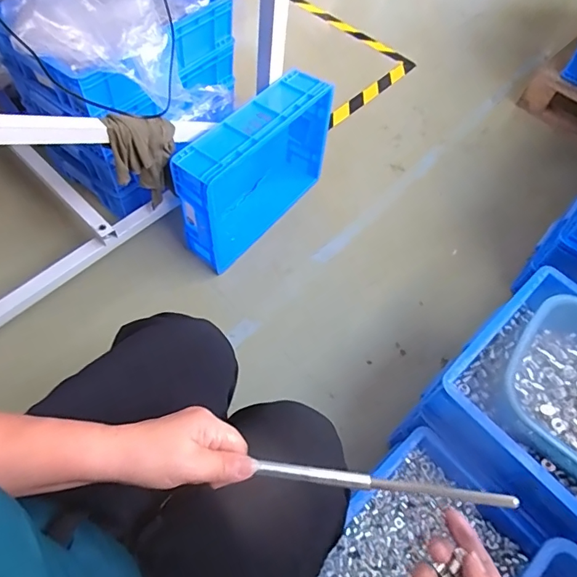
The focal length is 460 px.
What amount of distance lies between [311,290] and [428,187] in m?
0.484

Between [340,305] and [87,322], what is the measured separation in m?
0.583

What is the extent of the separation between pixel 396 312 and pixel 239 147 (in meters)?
0.515

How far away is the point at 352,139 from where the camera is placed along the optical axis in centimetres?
134.0

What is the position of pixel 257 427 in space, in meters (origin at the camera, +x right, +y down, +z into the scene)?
(-0.034, 0.147, 0.500)

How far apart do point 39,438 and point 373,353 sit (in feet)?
2.457

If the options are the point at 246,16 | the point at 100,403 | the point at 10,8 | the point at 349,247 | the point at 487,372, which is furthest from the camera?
the point at 246,16

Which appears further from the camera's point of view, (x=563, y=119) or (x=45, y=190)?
(x=563, y=119)

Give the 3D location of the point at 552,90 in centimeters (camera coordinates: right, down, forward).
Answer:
(82.0, -61.8, 141.4)

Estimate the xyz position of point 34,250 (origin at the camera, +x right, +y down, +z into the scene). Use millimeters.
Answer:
(-702, -105, 1234)

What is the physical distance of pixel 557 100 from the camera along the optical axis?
1.437 m

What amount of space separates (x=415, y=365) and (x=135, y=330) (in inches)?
25.28

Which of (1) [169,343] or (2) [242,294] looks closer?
(1) [169,343]

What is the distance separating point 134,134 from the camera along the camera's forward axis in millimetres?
765

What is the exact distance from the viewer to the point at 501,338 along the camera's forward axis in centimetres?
78.9

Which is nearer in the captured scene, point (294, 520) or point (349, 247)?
point (294, 520)

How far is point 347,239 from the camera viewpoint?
3.837ft

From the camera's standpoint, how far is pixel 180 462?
1.241 ft

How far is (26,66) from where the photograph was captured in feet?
2.745

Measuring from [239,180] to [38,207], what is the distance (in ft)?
1.877

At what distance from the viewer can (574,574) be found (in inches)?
25.64

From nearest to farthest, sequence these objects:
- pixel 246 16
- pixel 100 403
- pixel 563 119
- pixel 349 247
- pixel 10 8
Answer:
pixel 100 403, pixel 10 8, pixel 349 247, pixel 563 119, pixel 246 16

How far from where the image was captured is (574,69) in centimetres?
133.7
